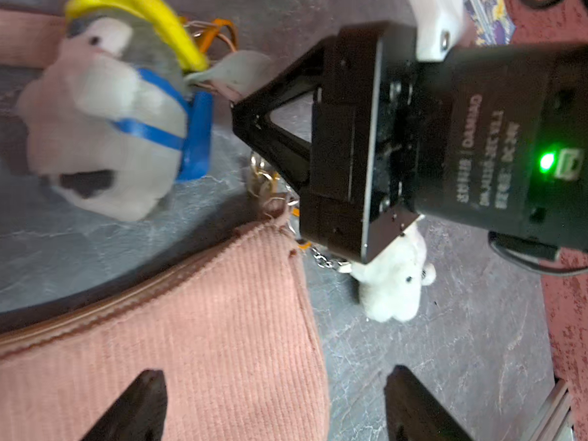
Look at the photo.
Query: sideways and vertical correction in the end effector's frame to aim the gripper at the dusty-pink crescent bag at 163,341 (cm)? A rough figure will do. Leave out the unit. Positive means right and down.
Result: (-5, 4)
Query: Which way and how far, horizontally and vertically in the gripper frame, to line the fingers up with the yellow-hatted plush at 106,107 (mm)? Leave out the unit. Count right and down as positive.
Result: (-56, -62)
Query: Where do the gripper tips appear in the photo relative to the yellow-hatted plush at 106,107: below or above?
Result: below
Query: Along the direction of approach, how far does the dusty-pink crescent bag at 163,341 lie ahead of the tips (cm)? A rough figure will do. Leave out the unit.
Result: 5
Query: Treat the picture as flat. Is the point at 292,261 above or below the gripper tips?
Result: above
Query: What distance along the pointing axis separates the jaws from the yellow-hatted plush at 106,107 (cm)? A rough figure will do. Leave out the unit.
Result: 5
